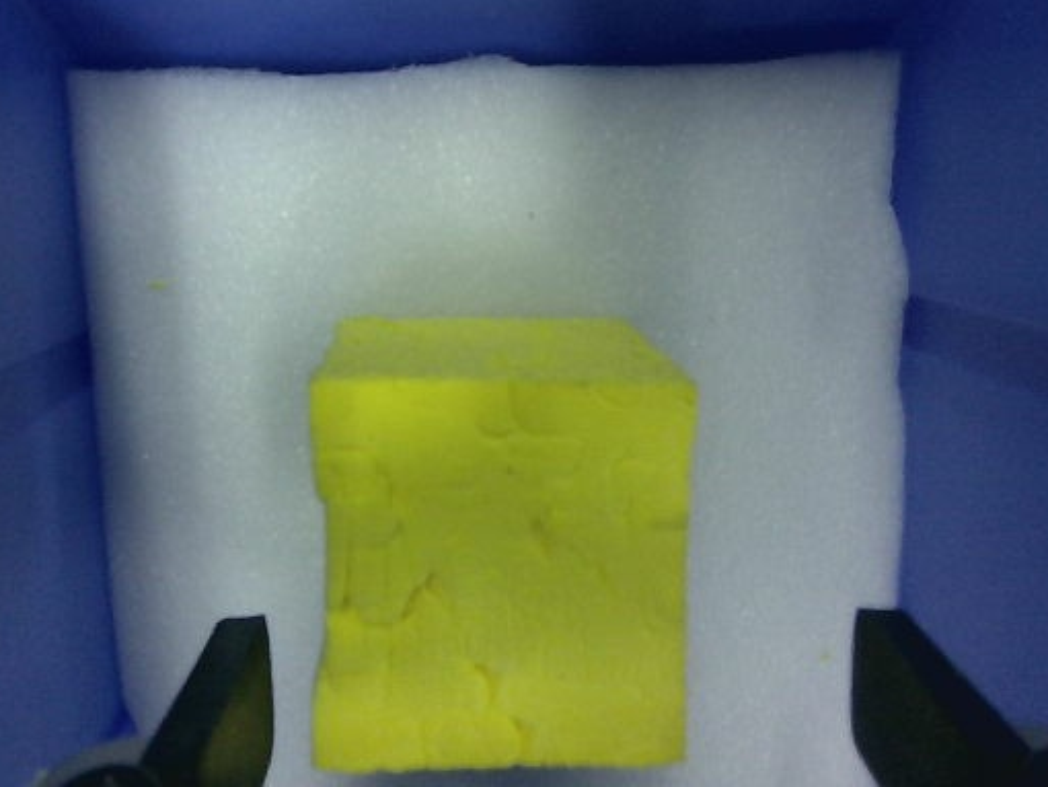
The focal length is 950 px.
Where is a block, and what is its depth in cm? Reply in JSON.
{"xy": [504, 459], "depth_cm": 14.2}
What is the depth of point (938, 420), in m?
0.19
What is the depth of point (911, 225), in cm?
19.5
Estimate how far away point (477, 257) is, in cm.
19.2
